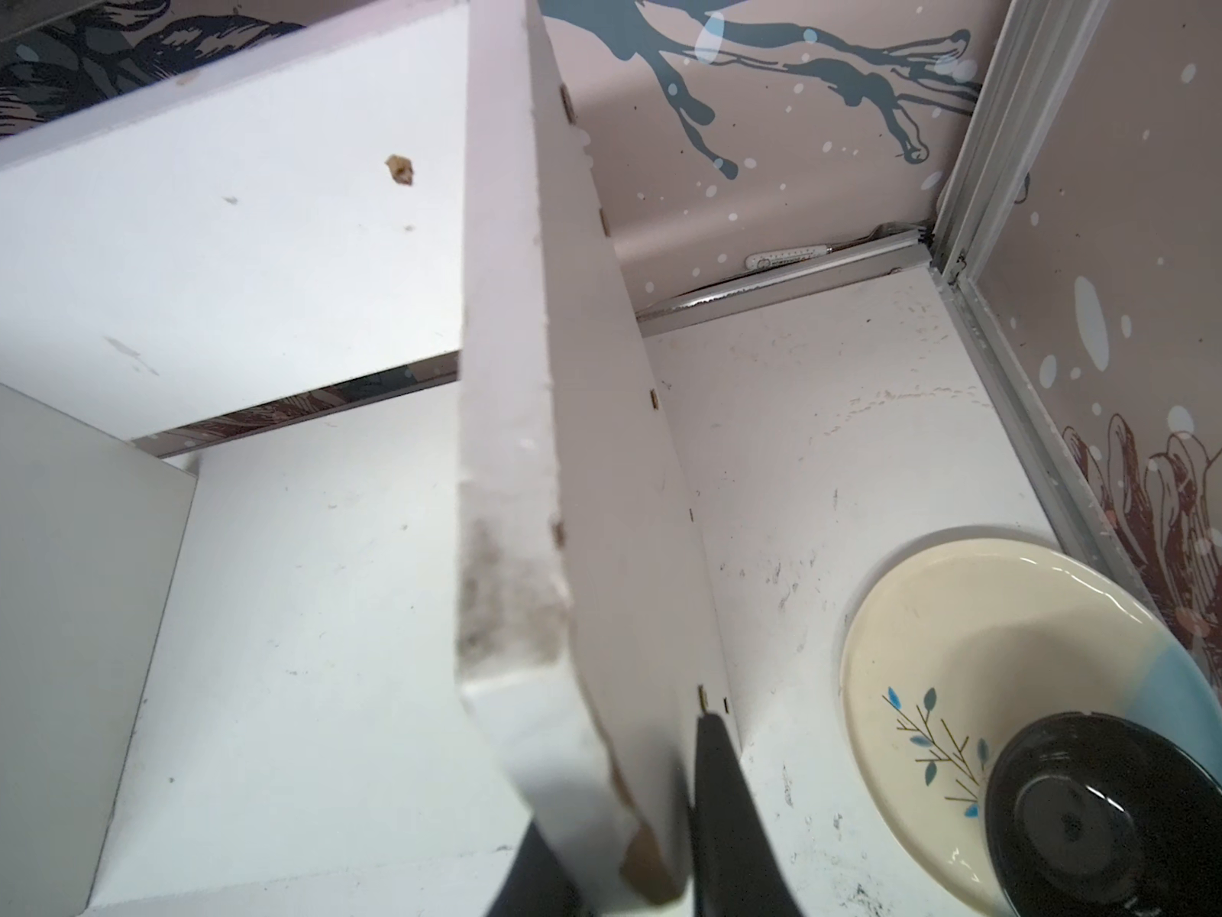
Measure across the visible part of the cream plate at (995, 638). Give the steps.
Actual size ≈ 20.6 cm
Edges: (865, 779), (1171, 636)
Size in pixels = √((1171 - 865)² + (779 - 636)²) = 338 px
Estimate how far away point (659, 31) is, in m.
0.366
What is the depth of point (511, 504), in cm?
5.9
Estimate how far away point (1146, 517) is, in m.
0.369
